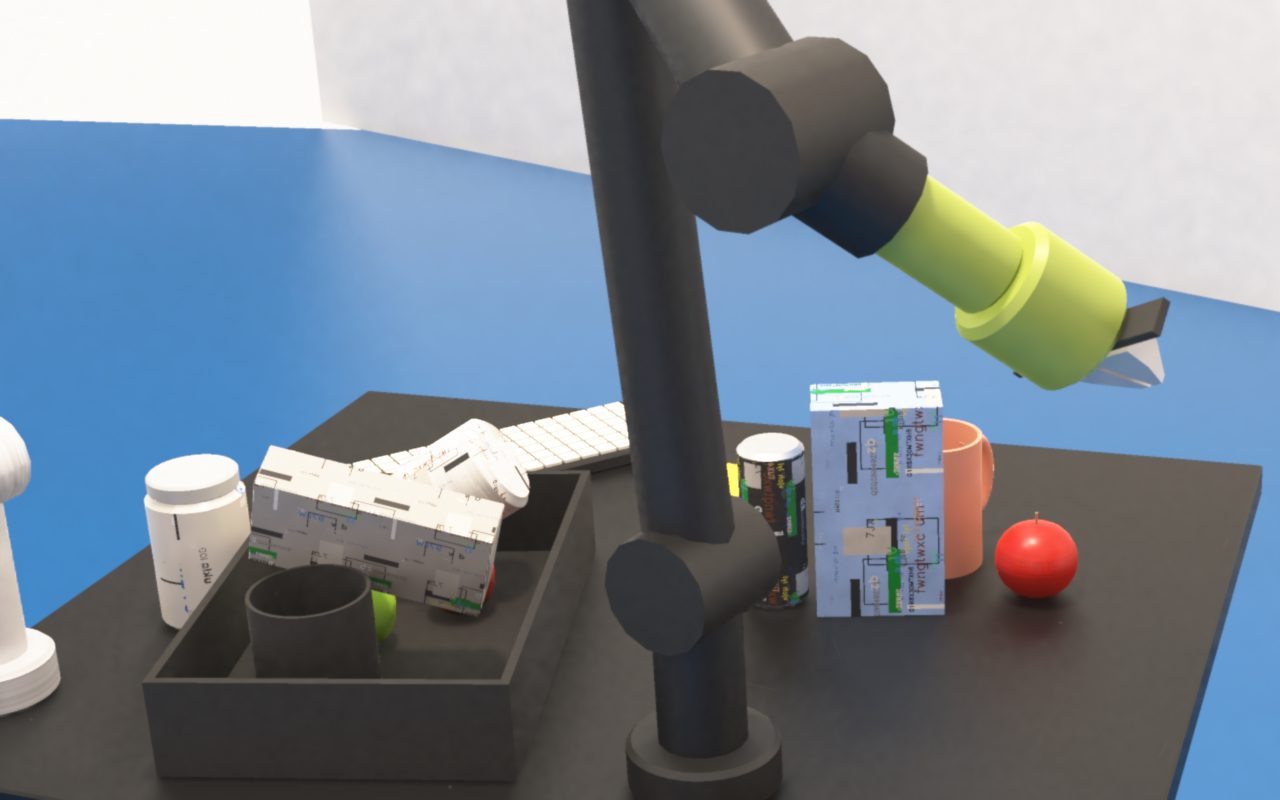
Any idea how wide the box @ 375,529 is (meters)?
0.08 m

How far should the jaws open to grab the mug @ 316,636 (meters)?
0.09 m

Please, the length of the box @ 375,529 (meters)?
0.18 m

